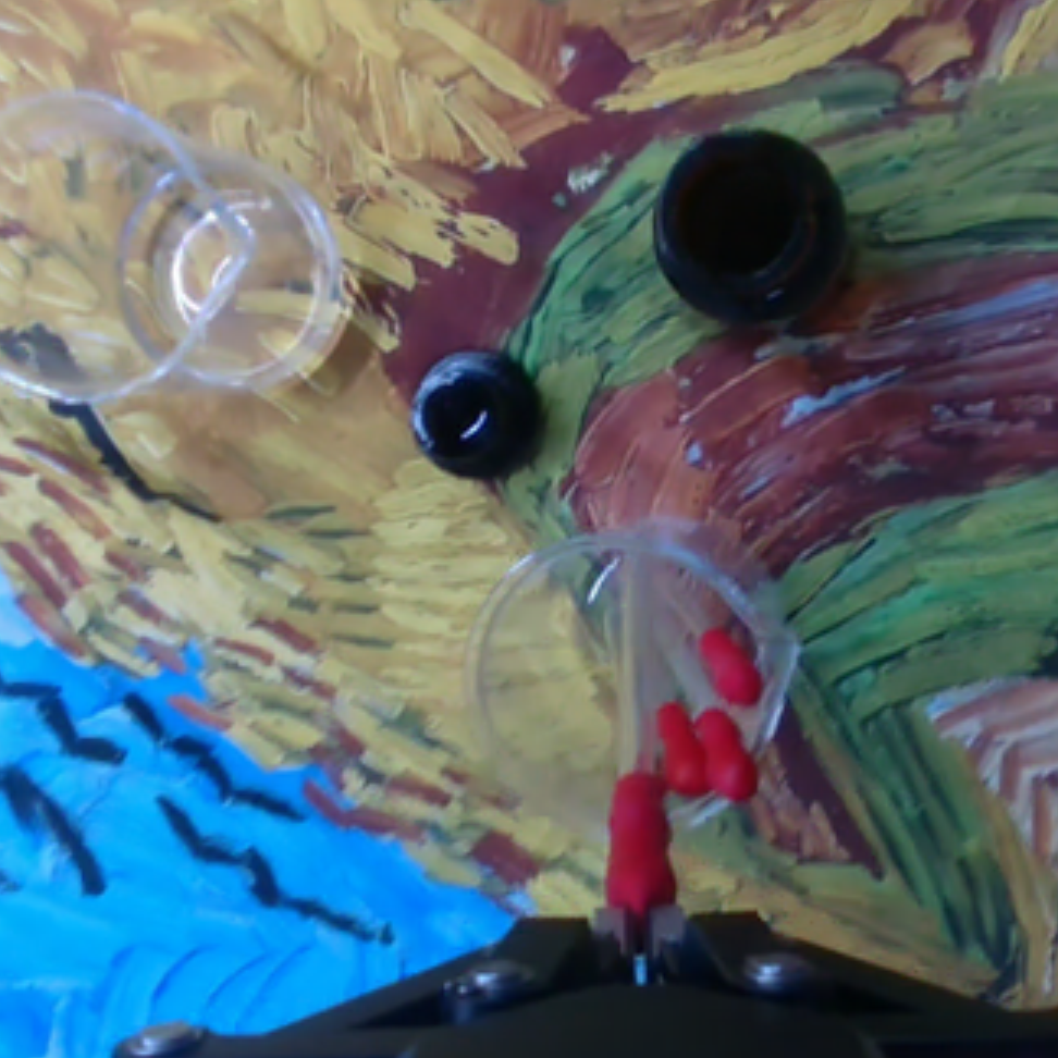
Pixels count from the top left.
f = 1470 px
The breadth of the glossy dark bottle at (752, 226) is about 5 cm.
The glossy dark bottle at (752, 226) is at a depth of 40 cm.
